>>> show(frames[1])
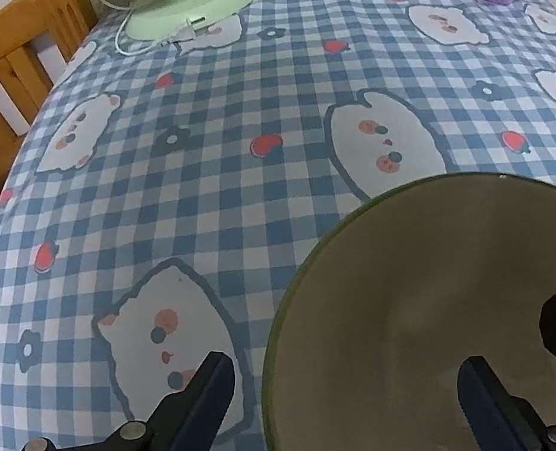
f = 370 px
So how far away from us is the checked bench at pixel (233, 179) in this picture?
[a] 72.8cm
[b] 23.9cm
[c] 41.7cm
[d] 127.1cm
b
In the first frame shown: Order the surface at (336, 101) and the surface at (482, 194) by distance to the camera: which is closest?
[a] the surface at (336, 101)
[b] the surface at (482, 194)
b
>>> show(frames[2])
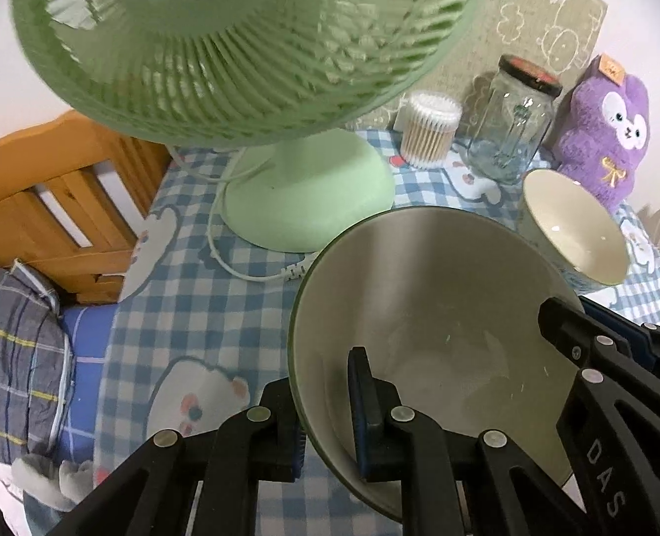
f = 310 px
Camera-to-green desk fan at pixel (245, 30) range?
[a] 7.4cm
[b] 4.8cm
a
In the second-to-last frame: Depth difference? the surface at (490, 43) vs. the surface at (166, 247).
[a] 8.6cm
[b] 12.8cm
a
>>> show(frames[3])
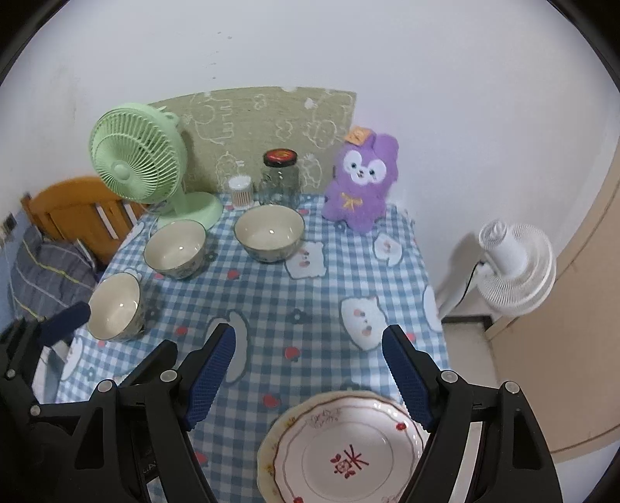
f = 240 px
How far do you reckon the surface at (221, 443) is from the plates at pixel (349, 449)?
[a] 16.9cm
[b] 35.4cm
a
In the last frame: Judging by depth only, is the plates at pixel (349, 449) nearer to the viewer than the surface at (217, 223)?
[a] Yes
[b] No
a
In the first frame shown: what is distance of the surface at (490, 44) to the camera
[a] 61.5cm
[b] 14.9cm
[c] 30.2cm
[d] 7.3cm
c
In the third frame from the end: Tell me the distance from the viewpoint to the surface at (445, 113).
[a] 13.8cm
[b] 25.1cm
b
